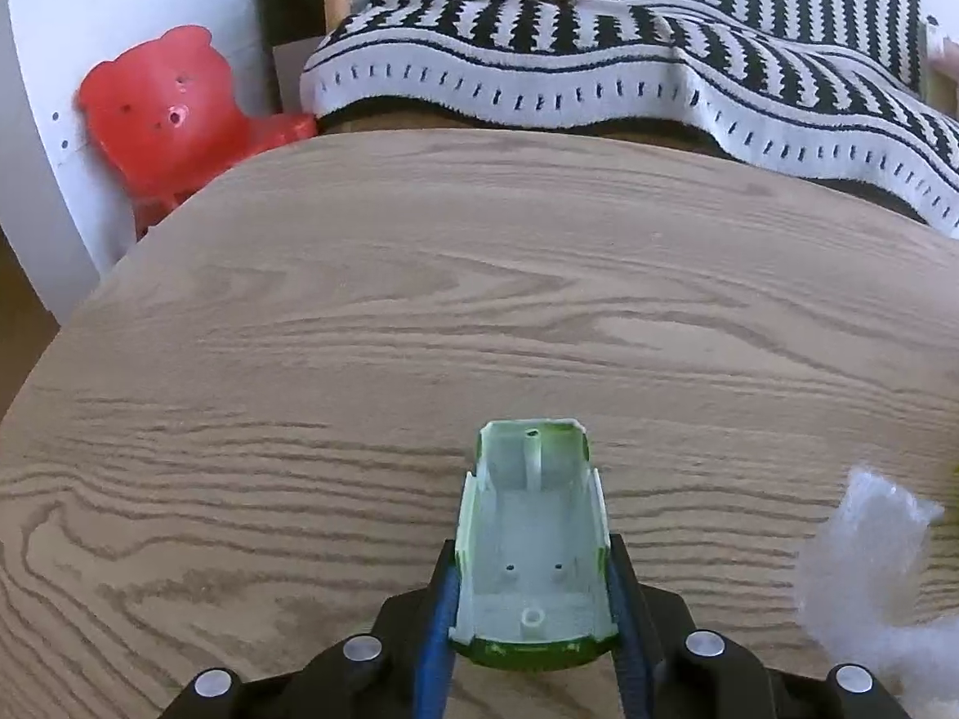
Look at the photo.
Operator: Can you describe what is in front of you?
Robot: A gripper holds a pale green and white plastic shell over a wood-grain table, with crumpled translucent material to the right and a red chair and a black-and-white patterned cloth behind.
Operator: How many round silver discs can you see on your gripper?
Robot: Four discs
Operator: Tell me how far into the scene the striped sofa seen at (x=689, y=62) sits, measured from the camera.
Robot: 586 mm
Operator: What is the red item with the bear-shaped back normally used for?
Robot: It is a chair, normally used for sitting on.
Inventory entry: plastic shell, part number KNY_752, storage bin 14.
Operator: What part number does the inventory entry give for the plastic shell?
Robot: The part number is KNY_752.
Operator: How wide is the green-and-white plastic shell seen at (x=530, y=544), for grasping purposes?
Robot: 37 mm
